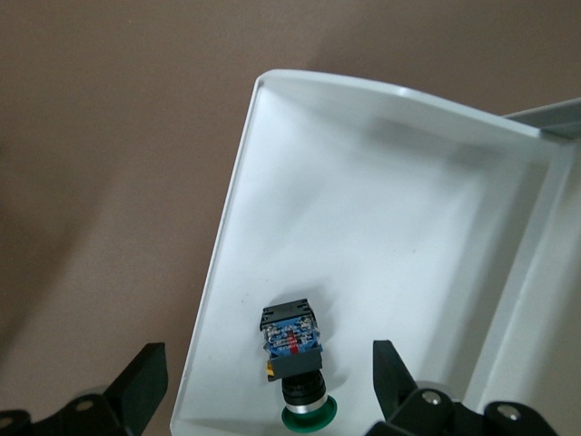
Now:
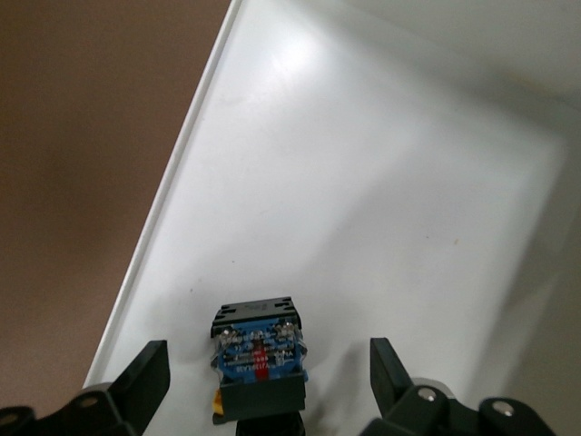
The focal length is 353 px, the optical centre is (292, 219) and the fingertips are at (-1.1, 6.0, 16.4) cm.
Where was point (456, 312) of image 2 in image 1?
[418, 296]
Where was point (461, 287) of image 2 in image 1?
[420, 279]
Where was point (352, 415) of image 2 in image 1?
[355, 367]
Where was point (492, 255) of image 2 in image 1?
[441, 255]
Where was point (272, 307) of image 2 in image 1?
[296, 308]
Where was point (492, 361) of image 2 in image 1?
[445, 325]
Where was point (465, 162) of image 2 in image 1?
[416, 197]
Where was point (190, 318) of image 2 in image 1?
[244, 319]
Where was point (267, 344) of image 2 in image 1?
[295, 332]
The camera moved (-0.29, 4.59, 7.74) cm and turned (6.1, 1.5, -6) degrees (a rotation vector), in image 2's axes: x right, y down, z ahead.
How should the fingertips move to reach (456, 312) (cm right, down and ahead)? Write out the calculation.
Same point in image 1: (418, 296)
Lens distortion: small
With the camera's turn undone = (418, 296) rotated by (-6.1, -1.5, 6) degrees = (401, 348)
Parallax in x = 401 - 456 = -55 px
Pixels from centre = 401 - 292 = 109 px
Depth = (focal length * move right - pixels from centre * move ahead) / parallax = (353 * (-0.29) - 109 * 7.74) / (-55) = (-102.37 - 843.66) / (-55) = -946.03 / (-55) = 17.2 cm
Right of the camera = (x - centre x) * depth / focal length = (456 - 292) * 17.2 / 353 = 8.0 cm
Down from the camera = (y - centre y) * depth / focal length = (312 - 219) * 17.2 / 353 = 4.5 cm
From the fingertips = (right, down, depth) - fingertips = (8.0, 4.5, 17.2) - (-1.1, 6.0, 16.4) = (9.1, -1.5, 0.8) cm
Between the fingers? no
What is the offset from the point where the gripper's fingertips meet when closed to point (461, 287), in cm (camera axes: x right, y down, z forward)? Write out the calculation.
Same point in image 1: (420, 279)
Lens distortion: small
With the camera's turn undone = (420, 279) rotated by (-6.1, -1.5, 6) degrees = (404, 331)
Parallax in x = 404 - 461 = -57 px
Pixels from centre = 404 - 292 = 112 px
Depth = (focal length * move right - pixels from centre * move ahead) / parallax = (353 * (-0.29) - 112 * 7.74) / (-57) = (-102.37 - 866.88) / (-57) = -969.25 / (-57) = 17.0 cm
Right of the camera = (x - centre x) * depth / focal length = (461 - 292) * 17.0 / 353 = 8.1 cm
Down from the camera = (y - centre y) * depth / focal length = (287 - 219) * 17.0 / 353 = 3.3 cm
From the fingertips = (right, down, depth) - fingertips = (8.1, 3.3, 17.0) - (-1.1, 6.0, 16.4) = (9.2, -2.7, 0.6) cm
Between the fingers? no
